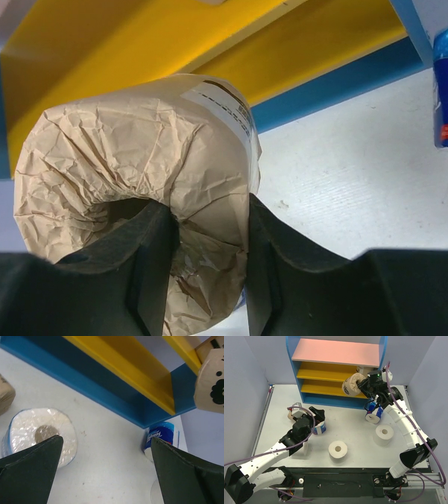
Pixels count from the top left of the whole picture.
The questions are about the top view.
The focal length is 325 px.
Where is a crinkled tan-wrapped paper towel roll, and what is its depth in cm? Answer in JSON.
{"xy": [131, 150], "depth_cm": 11.3}
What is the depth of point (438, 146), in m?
0.303
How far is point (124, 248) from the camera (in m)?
0.081
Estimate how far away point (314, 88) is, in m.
0.451
